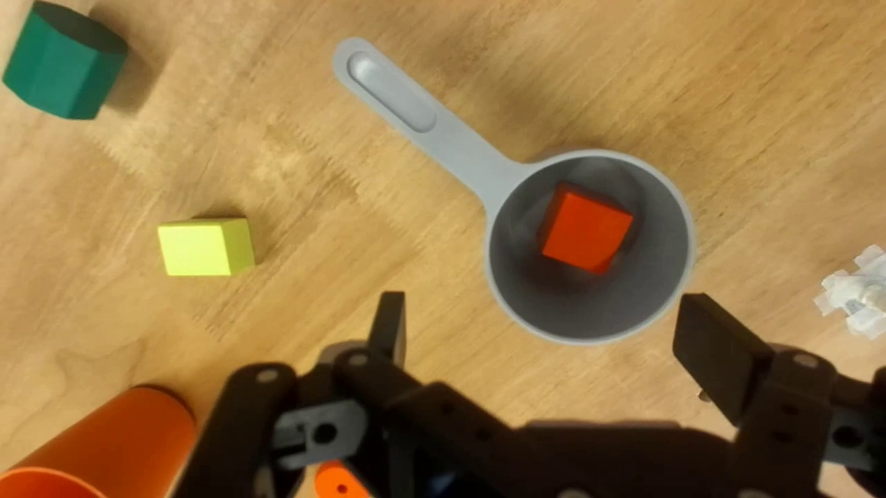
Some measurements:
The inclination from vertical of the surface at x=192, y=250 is 88°.
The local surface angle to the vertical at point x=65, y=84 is 65°.
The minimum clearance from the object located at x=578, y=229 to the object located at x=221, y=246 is 6 inches.
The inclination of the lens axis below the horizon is 70°.
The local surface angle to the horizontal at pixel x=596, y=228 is 7°.
